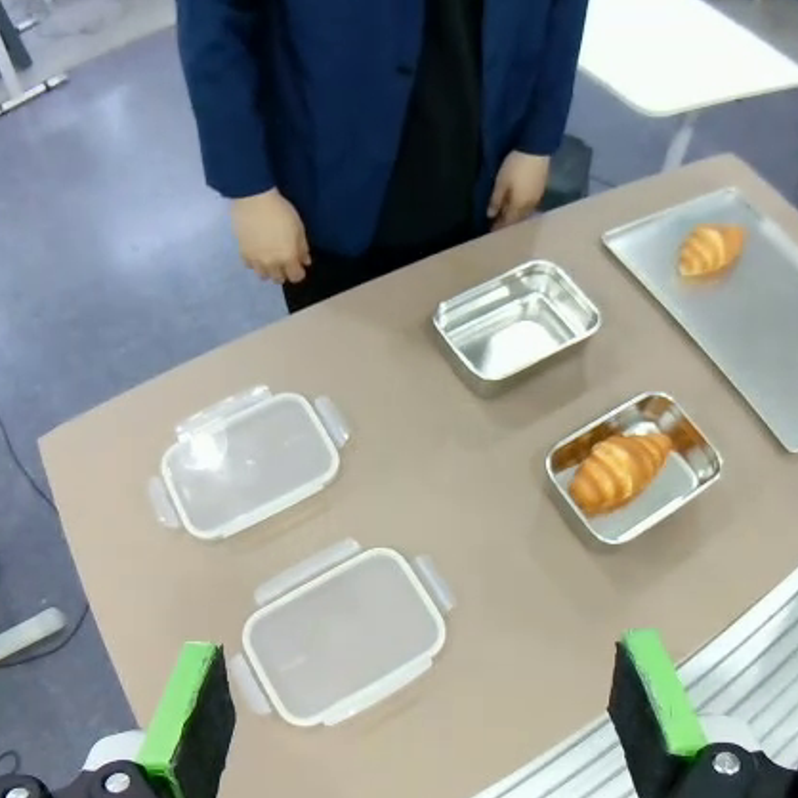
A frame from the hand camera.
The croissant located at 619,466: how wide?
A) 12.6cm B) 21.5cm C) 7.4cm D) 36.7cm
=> C
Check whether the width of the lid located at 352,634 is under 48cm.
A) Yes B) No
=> A
